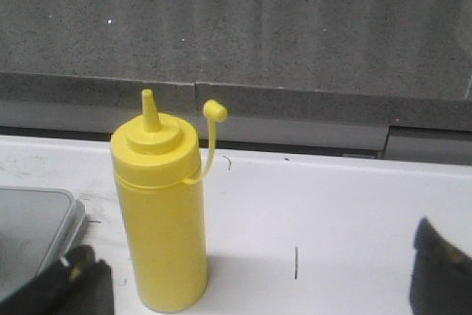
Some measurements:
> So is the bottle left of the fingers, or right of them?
Left
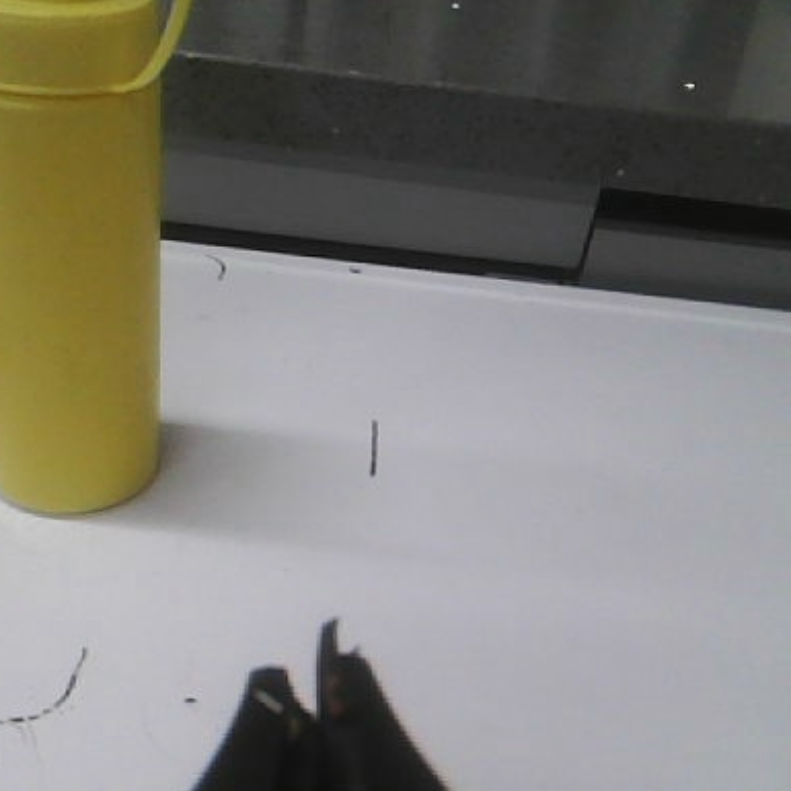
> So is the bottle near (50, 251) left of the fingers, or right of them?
Left
